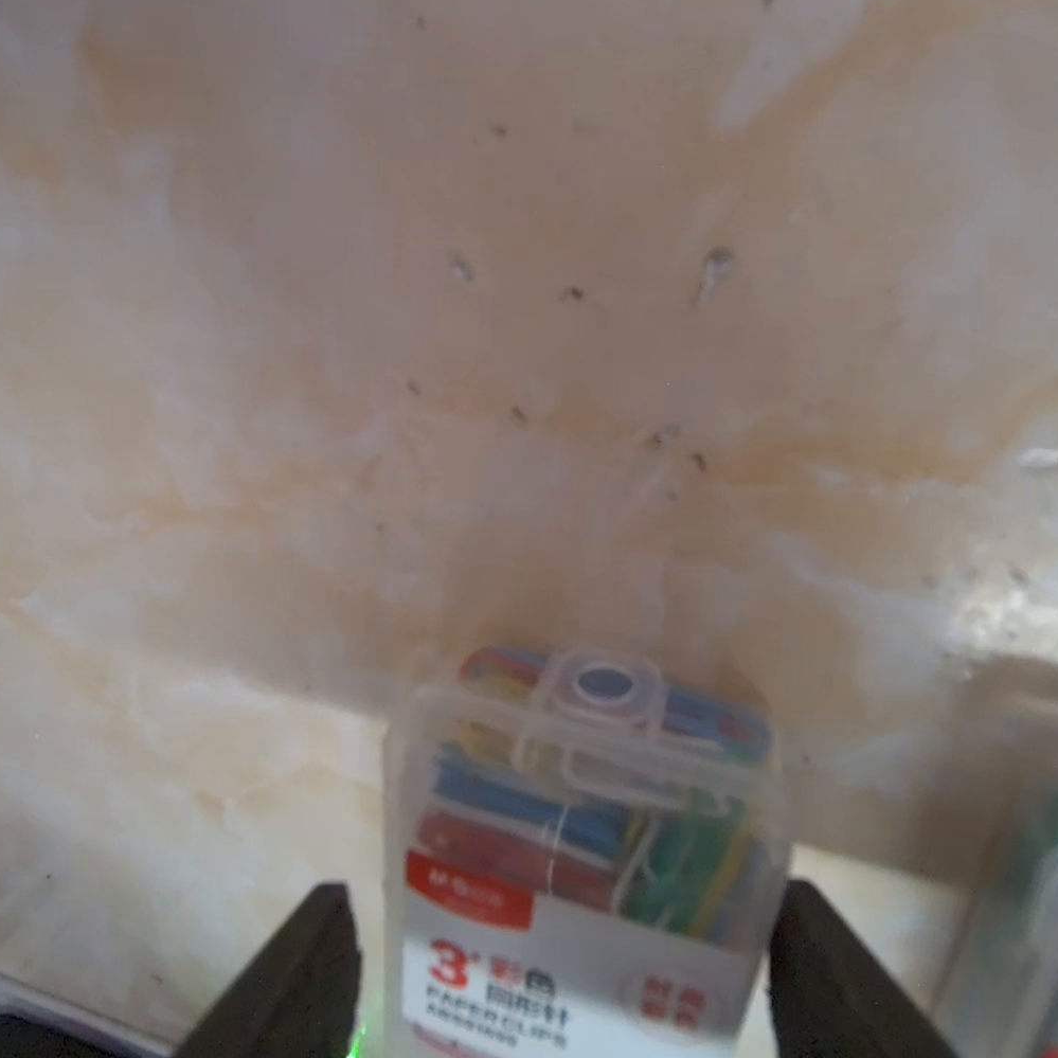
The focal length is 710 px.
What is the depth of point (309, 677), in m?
0.124
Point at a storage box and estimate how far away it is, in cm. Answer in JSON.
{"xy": [591, 839], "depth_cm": 8.5}
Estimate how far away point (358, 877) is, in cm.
13.8
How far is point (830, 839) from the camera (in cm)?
10.7
